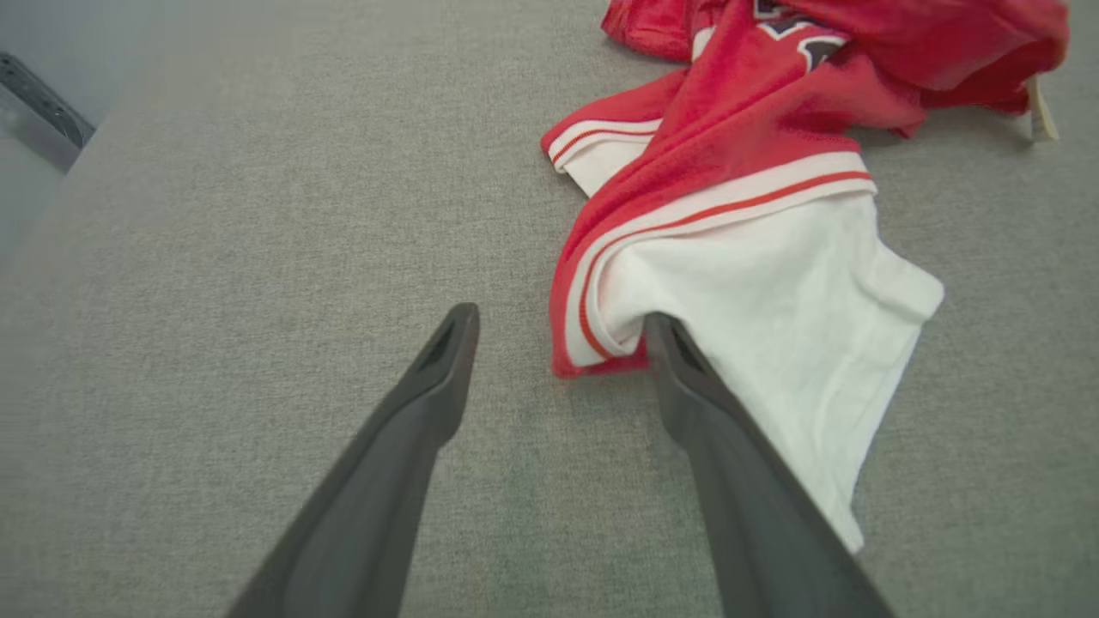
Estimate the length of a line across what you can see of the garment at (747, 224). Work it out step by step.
Actual span ~ 17.1 cm
Edges: (547, 153), (942, 294)
Span in the image = sqrt((942 - 547)**2 + (294 - 153)**2) = 419 px
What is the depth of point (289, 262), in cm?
18.8
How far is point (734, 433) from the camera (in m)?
0.07
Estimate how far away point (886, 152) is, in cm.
19.4
